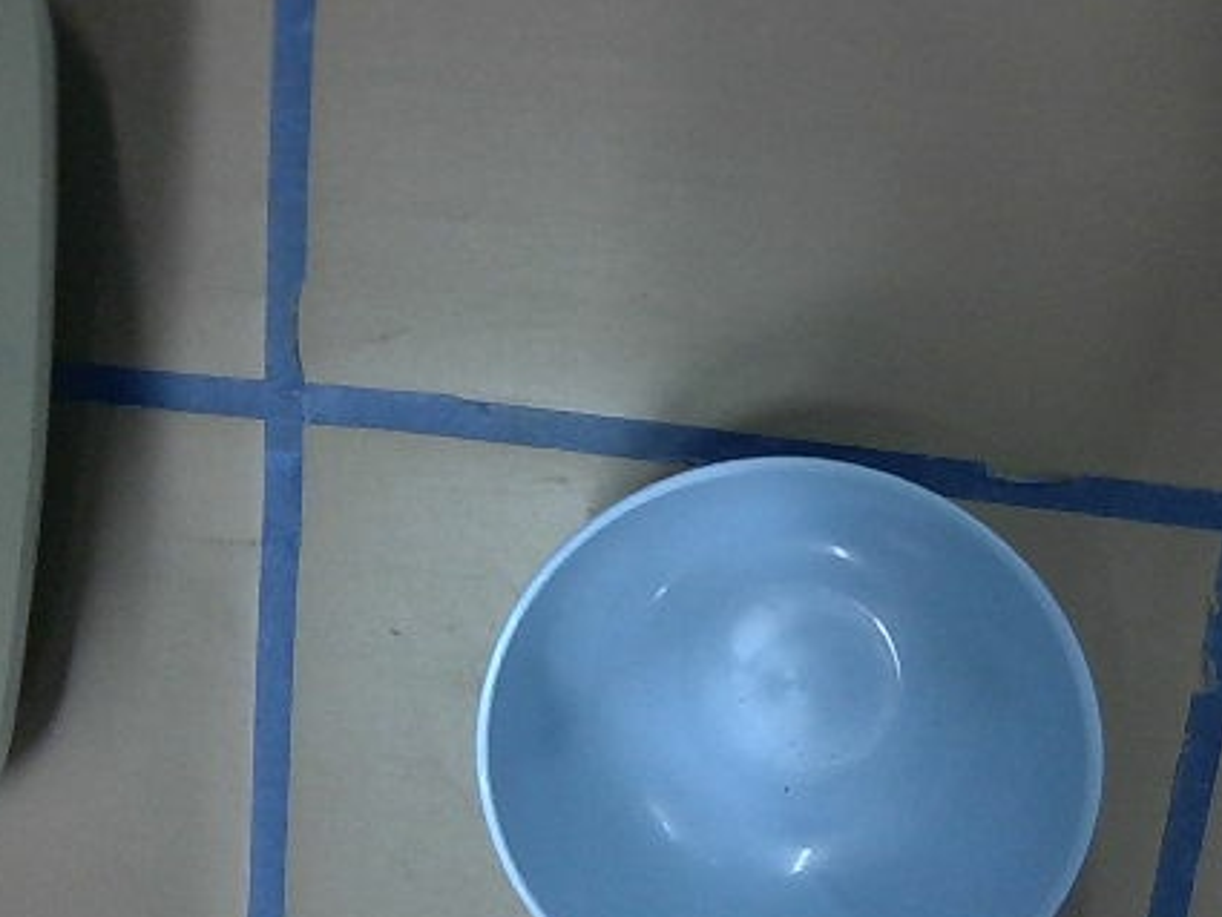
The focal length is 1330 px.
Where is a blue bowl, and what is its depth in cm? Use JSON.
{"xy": [789, 711], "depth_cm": 33.8}
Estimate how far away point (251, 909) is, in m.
0.370
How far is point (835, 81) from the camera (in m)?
0.309
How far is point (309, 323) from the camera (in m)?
0.332
